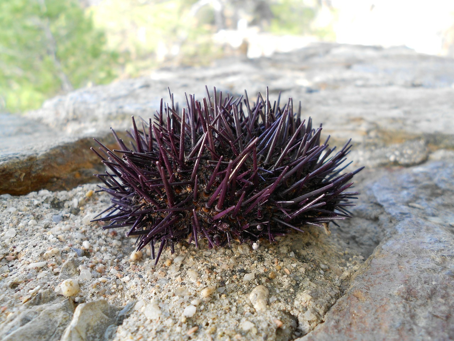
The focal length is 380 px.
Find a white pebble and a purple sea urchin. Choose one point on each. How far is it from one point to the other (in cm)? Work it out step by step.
White pebble: at (259, 298), depth ≈ 11.0 cm
Purple sea urchin: at (223, 175), depth ≈ 11.0 cm
Offset in the image plane ≈ 3.7 cm
Depth offset = 11.0 - 11.0 = 0.0 cm
Total distance = sqrt(offset in the image plane^2 + depth offset^2) = sqrt(3.7^2 + 0.0^2) = 3.7 cm
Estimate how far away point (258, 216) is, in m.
0.11
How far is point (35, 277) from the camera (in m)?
0.11
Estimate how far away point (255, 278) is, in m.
0.12
